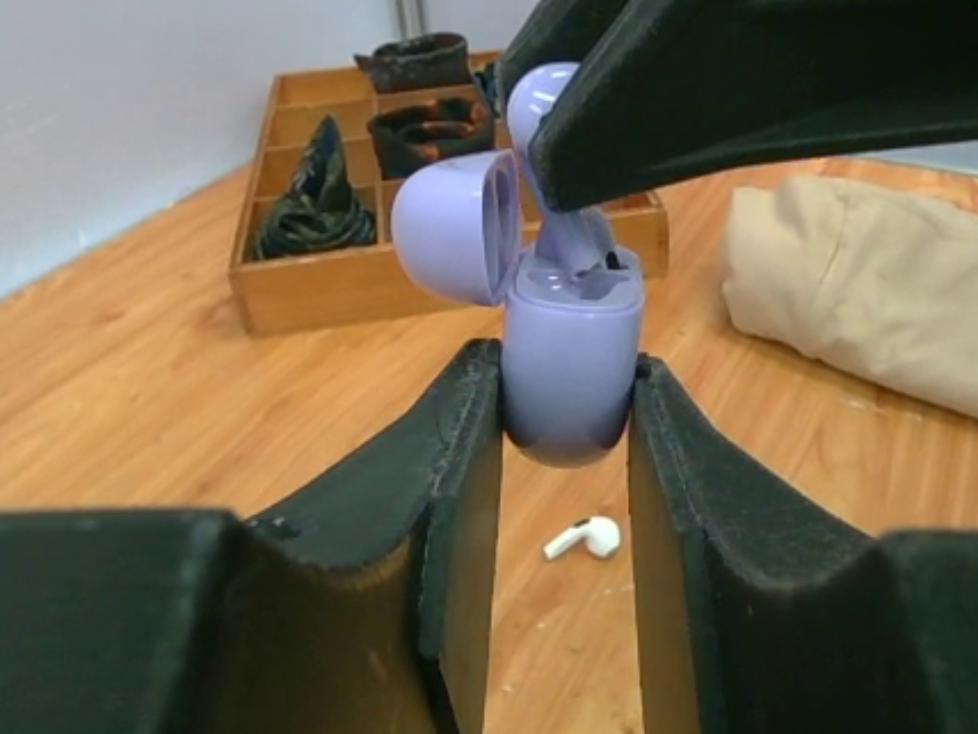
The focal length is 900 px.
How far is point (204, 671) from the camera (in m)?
0.037
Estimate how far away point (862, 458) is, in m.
0.421
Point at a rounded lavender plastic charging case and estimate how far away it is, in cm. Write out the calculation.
Location: (572, 293)
Endpoints: (483, 153), (586, 464)
Apparent size = √((586 - 483)² + (464 - 153)²) = 328 px
Actual size ≈ 4.8 cm
Distance from the camera = focal length · actual size / apparent size = 900 · 4.8 / 328 = 13.2 cm
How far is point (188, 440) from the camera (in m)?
0.458
